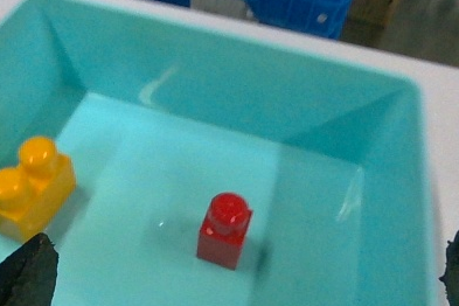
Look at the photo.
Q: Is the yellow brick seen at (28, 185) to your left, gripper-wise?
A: Yes.
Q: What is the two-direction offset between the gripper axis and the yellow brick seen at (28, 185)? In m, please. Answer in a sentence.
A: In gripper coordinates, pointing the fingers straight at the yellow brick seen at (28, 185) calls for a shift of 0.126 metres to the left and 0.113 metres down.
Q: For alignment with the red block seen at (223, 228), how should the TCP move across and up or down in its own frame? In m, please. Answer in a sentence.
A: Aligning the claw with the red block seen at (223, 228) in gripper coordinates takes 0.002 metres to the right and 0.136 metres down.
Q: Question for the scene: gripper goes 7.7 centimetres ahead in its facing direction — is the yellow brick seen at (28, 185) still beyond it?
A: Yes.
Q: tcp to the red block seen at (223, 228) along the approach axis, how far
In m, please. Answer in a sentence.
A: The approach-axis offset between the TCP and the red block seen at (223, 228) is 0.158 metres.
